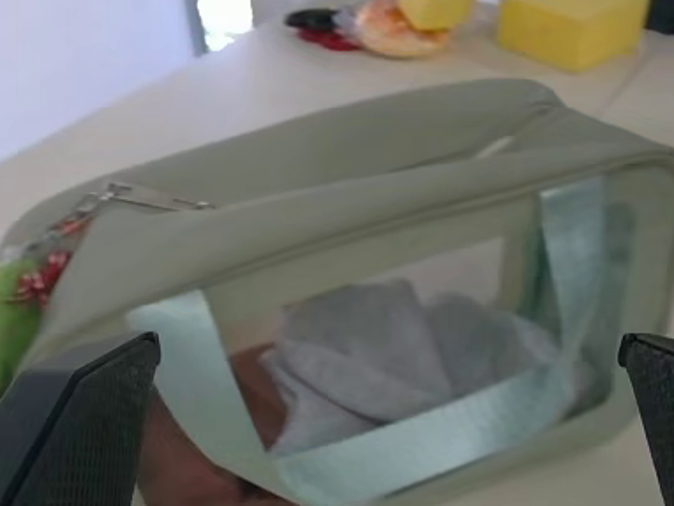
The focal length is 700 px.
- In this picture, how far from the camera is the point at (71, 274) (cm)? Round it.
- Approximately 22 cm.
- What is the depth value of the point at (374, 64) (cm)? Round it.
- About 71 cm.
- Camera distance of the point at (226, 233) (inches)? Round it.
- It's about 8 in away.
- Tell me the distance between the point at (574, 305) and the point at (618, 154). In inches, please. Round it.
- They're about 2 in apart.
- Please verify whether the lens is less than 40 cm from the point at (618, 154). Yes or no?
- Yes.
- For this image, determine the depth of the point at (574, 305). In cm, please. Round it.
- Somewhere near 27 cm.
